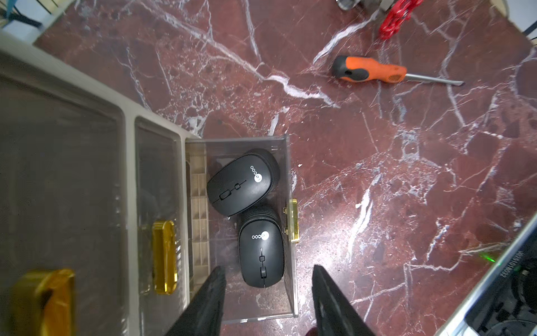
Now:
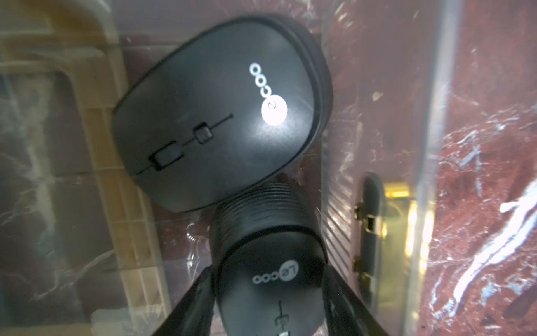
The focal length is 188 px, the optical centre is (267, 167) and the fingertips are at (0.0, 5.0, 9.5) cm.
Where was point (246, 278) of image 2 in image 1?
[249, 236]
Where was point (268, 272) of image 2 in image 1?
[257, 234]
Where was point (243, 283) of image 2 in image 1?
[248, 238]
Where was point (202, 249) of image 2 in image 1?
[228, 232]
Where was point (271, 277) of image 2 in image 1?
[258, 236]
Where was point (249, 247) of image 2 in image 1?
[250, 225]
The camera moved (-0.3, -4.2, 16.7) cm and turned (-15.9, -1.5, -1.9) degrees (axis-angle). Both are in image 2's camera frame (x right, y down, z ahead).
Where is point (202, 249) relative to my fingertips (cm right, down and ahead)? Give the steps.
In image 1: (228, 232)
Lens distortion: small
With the camera's turn undone = (228, 232) rotated by (15.9, 1.5, 1.9) degrees = (234, 176)
Shift in y = 176 - 249 = -73 px
Pixels from centre = 176 - 167 = 9 px
Depth = (focal length * move down - pixels from centre * move ahead) / shift = (188 * (-4.2) - 9 * 16.7) / (-73) = (-789.6 - 150.3) / (-73) = -939.9 / (-73) = 12.9 cm
Right of the camera ≈ -4.5 cm
Down from the camera ≈ 5.3 cm
From the fingertips = (right, down, depth) - fingertips = (-4.5, 5.3, 12.9) - (0.0, 5.0, 9.5) = (-4.5, 0.3, 3.4) cm
Is that point where the fingertips would close? no
